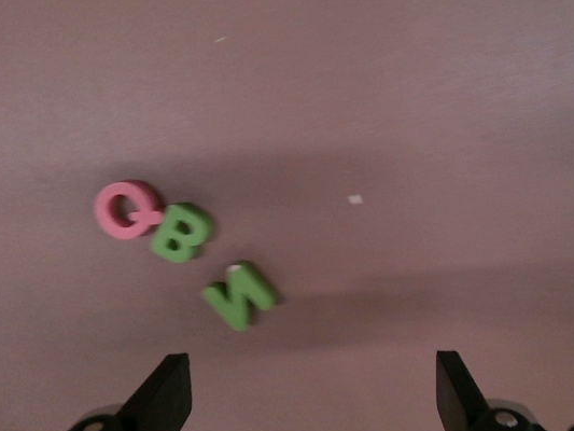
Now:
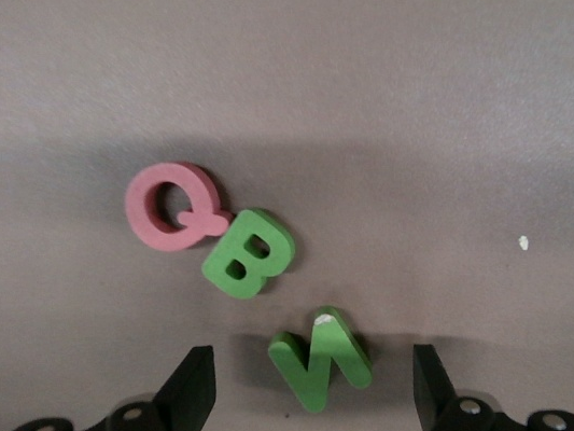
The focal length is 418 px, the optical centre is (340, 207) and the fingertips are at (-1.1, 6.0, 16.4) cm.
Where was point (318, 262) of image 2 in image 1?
[229, 232]
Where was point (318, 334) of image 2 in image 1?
[231, 279]
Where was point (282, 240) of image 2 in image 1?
[198, 221]
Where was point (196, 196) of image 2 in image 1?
[140, 201]
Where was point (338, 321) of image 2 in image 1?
[246, 268]
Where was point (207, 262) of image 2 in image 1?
[153, 242]
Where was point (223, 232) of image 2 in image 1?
[161, 221]
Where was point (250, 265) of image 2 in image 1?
[180, 240]
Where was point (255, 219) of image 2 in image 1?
[179, 210]
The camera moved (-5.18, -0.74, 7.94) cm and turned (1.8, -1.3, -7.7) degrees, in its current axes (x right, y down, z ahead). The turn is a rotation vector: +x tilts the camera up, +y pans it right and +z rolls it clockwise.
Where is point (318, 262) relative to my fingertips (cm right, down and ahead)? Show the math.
Same point in image 1: (229, 232)
Lens distortion: small
Without the rotation = (229, 232) rotated by (-1.8, 1.3, 7.7) degrees = (236, 231)
Parallax in x = 236 - 318 = -82 px
Pixels from centre = 236 - 340 = -104 px
Depth = (focal length * move right - pixels from centre * move ahead) / parallax = (418 * (-5.18) - (-104) * 7.94) / (-82) = (-2165.24 - (-825.76)) / (-82) = -1339.48 / (-82) = 16.3 cm
Right of the camera = (x - centre x) * depth / focal length = (318 - 340) * 16.3 / 418 = -0.9 cm
Down from the camera = (y - centre y) * depth / focal length = (262 - 207) * 16.3 / 418 = 2.1 cm
From the fingertips = (right, down, depth) - fingertips = (-0.9, 2.1, 16.3) - (-1.1, 6.0, 16.4) = (0.2, -3.9, -0.1) cm
Would the fingertips close on that exact spot? no
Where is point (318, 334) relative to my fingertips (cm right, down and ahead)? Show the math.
Same point in image 1: (231, 279)
Lens distortion: small
Without the rotation = (231, 279) rotated by (-1.8, 1.3, 7.7) degrees = (231, 277)
Parallax in x = 231 - 318 = -87 px
Pixels from centre = 231 - 340 = -109 px
Depth = (focal length * move right - pixels from centre * move ahead) / parallax = (418 * (-5.18) - (-109) * 7.94) / (-87) = (-2165.24 - (-865.46)) / (-87) = -1299.78 / (-87) = 14.9 cm
Right of the camera = (x - centre x) * depth / focal length = (318 - 340) * 14.9 / 418 = -0.8 cm
Down from the camera = (y - centre y) * depth / focal length = (334 - 207) * 14.9 / 418 = 4.5 cm
From the fingertips = (right, down, depth) - fingertips = (-0.8, 4.5, 14.9) - (-1.1, 6.0, 16.4) = (0.3, -1.5, -1.5) cm
Would the fingertips close on that exact spot? maybe
